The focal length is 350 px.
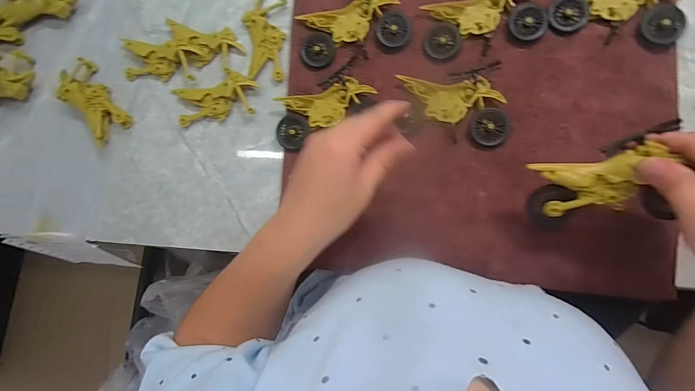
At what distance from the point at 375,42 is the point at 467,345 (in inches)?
11.93

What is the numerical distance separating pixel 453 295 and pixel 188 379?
0.702 feet

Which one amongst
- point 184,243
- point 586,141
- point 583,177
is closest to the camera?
point 583,177

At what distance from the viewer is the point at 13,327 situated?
1495mm

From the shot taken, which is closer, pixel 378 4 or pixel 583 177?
pixel 583 177

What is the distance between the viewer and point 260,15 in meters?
0.389

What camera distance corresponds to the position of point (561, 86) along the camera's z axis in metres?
0.348

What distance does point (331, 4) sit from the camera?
398 millimetres

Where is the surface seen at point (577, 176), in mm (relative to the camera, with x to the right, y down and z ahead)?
(187, -15, 281)

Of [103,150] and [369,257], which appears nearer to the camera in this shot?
[369,257]

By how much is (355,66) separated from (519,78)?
6.60 inches

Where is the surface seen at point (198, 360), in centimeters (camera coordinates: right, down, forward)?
(-12.1, 13.4, 28.1)

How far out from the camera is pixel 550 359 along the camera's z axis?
0.235m

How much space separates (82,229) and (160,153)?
0.427ft

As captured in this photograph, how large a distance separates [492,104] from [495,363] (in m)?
0.241

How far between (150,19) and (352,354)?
447 millimetres

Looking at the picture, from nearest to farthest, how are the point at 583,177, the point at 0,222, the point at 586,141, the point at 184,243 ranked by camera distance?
the point at 583,177 → the point at 586,141 → the point at 184,243 → the point at 0,222

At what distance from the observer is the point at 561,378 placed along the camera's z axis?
0.224 metres

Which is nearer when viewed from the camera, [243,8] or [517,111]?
[517,111]

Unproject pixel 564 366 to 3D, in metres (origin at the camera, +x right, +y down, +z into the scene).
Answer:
(0.146, 0.115, 0.233)

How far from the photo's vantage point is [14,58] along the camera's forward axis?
0.429 metres

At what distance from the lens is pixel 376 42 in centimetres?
37.0

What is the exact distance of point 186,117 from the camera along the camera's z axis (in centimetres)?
39.5
